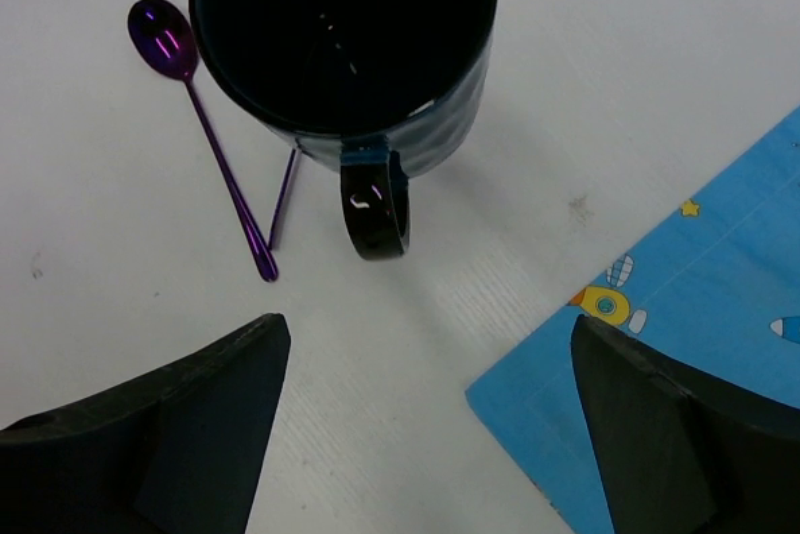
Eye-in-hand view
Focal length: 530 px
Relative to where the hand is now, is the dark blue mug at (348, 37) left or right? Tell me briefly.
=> The dark blue mug at (348, 37)? left.
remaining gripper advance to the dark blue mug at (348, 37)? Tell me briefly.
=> 12.3 cm in the pointing direction.
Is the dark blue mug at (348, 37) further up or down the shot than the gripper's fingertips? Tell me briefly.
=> In the shot, the dark blue mug at (348, 37) appears further up.
